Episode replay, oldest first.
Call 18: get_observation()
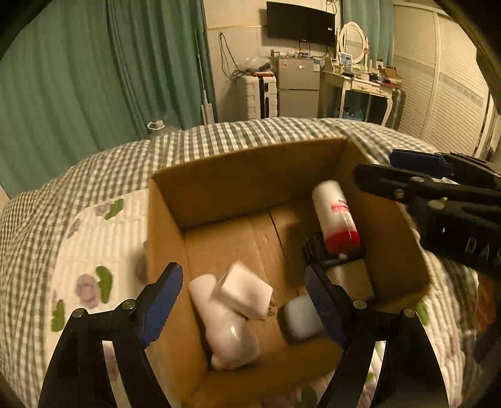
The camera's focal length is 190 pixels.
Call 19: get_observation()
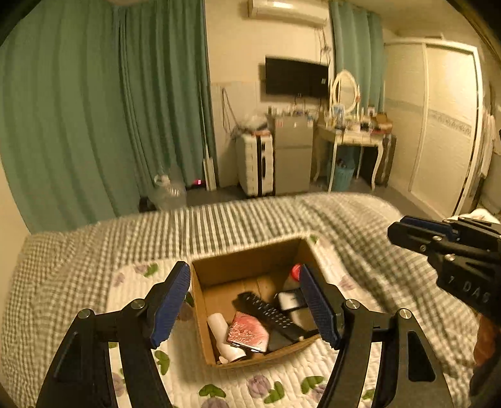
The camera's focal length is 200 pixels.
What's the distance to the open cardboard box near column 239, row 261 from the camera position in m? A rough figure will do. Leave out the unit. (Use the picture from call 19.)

0.36

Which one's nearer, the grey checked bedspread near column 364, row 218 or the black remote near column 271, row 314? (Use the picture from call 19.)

black remote

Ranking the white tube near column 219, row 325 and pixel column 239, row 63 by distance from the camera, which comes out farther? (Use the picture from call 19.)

pixel column 239, row 63

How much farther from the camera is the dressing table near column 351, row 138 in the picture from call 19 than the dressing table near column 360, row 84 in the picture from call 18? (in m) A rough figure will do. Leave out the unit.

0.52

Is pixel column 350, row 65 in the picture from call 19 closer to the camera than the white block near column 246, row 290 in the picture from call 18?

no

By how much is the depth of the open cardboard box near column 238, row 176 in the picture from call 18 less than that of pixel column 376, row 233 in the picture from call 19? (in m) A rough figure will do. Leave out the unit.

0.22

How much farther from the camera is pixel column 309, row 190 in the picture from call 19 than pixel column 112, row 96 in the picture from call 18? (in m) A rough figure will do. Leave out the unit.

0.95

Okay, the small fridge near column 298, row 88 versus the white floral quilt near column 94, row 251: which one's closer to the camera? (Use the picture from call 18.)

white floral quilt

